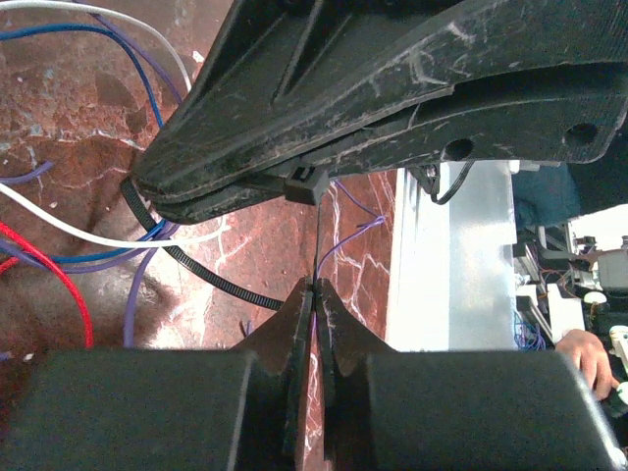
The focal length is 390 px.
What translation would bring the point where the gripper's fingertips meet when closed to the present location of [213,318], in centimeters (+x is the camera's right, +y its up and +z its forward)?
(-3.9, -1.9, 2.2)

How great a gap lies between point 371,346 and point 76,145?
0.12m

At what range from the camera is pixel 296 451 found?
0.215 feet

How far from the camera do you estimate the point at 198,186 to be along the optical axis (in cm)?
8.2

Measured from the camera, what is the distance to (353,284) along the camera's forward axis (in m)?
0.27

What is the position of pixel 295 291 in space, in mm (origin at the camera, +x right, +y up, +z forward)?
(-6, -18, 127)

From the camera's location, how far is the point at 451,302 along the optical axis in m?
0.43

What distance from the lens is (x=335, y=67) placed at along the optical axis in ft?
0.31

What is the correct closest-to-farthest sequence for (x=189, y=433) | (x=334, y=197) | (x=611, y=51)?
(x=189, y=433) → (x=611, y=51) → (x=334, y=197)

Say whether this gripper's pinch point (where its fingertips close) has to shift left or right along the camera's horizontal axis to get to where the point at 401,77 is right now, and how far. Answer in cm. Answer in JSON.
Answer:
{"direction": "right", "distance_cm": 2.5}

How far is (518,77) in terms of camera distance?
3.82 inches

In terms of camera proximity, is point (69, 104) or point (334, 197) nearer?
point (69, 104)

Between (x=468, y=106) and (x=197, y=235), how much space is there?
0.401 feet

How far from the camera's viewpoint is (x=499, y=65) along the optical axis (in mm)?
88

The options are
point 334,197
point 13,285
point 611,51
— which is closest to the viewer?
point 611,51

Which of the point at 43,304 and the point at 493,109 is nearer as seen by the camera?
the point at 493,109

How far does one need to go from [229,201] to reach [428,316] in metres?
0.33

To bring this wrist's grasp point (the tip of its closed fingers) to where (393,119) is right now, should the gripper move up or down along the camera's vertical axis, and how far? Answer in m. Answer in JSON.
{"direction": "up", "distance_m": 0.046}

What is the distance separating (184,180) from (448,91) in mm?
64

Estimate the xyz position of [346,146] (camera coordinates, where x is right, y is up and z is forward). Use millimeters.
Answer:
(7, 21, 91)

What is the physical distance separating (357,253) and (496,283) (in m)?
0.44

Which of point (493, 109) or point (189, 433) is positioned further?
point (493, 109)

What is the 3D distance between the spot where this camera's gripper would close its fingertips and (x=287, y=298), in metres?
0.03

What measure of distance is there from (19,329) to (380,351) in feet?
0.36

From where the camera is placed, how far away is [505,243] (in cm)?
74.4

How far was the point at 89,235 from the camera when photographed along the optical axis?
12.7 centimetres

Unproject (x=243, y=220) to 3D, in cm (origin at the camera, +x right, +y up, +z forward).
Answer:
(-3.6, 0.8, 19.6)
